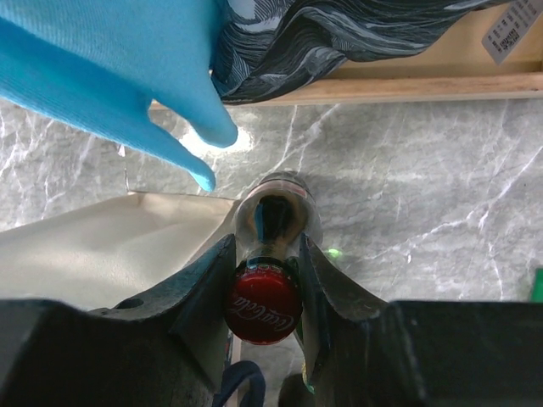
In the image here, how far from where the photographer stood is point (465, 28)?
0.34 meters

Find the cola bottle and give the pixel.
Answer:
(263, 305)

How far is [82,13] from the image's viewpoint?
62 millimetres

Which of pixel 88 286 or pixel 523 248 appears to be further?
pixel 523 248

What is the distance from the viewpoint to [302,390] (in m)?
0.03

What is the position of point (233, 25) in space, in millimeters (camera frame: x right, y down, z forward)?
(-15, -60, 113)

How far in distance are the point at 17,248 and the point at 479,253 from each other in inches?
17.34

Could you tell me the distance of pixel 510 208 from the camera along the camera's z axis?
0.37 metres

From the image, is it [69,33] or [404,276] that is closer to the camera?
[69,33]

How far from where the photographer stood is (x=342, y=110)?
1.220ft

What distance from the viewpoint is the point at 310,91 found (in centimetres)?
32.1

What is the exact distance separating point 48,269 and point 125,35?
184mm

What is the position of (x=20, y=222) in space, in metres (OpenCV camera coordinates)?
(-0.336, 0.027, 0.430)

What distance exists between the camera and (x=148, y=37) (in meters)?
0.08

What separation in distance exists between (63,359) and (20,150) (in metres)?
0.49

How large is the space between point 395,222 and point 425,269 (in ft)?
0.22

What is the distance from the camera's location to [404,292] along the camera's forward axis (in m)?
0.40

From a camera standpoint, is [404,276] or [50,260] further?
[404,276]
